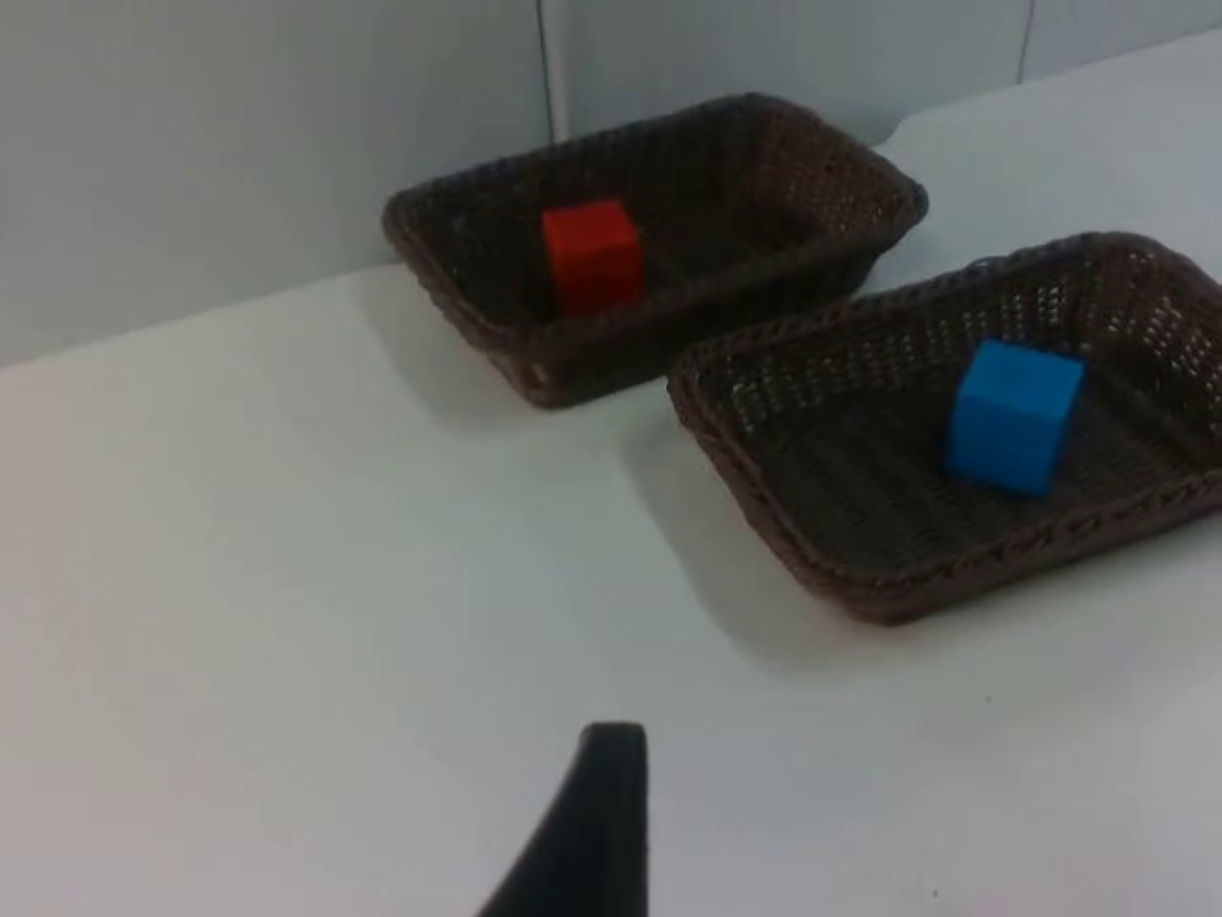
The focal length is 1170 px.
Q1. What's the range from the camera to the red cube at 592,239? No need to be exact. Tell me briefly.
A1. 67 cm.

Q2. open gripper how much for the blue cube at 1016,400? No need to be exact. Tell me briefly.
A2. roughly 5 cm

Q3. At what distance from the camera does the blue cube at 1016,400 appear? No need to be exact. Tell me briefly.
A3. Roughly 55 cm from the viewpoint.

